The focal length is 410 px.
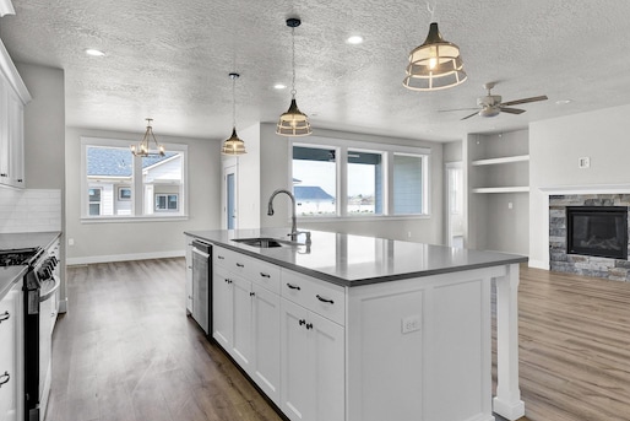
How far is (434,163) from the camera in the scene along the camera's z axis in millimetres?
9931

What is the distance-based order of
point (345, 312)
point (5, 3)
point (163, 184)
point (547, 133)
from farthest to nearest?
point (163, 184) → point (547, 133) → point (5, 3) → point (345, 312)

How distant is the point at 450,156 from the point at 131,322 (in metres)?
8.16

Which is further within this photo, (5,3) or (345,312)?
(5,3)

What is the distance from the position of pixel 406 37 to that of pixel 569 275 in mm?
5063

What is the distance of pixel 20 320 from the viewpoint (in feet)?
6.48

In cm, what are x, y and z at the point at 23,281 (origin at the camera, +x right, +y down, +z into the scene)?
(-143, 35, 202)

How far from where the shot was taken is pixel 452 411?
2.00 metres

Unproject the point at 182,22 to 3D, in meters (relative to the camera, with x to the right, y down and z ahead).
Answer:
(-1.09, -1.55, 3.37)

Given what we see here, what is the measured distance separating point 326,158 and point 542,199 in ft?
13.6

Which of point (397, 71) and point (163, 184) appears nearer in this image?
point (397, 71)

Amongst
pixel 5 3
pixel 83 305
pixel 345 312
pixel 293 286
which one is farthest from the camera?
pixel 83 305

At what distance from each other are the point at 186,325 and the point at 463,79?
333 centimetres

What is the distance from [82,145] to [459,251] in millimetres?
7854

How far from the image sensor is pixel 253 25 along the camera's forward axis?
340cm

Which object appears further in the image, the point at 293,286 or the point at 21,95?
the point at 21,95

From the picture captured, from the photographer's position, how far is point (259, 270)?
252 cm

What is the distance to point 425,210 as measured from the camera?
9857 mm

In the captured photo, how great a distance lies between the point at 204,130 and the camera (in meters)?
8.27

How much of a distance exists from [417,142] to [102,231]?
7130 mm

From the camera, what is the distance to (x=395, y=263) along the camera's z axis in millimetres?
2049

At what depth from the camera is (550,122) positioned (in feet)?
22.8

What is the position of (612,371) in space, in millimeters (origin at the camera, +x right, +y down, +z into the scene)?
(2105, 1137, 2834)
